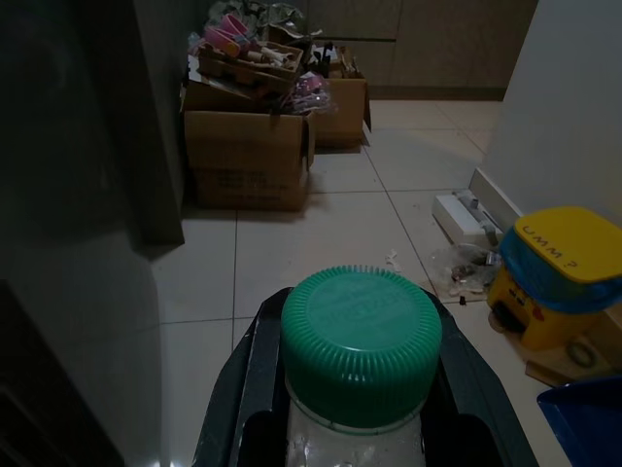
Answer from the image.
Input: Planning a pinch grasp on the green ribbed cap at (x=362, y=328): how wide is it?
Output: 2.6 centimetres.
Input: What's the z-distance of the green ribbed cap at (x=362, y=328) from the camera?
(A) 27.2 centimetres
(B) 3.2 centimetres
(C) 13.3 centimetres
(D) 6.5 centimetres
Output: D
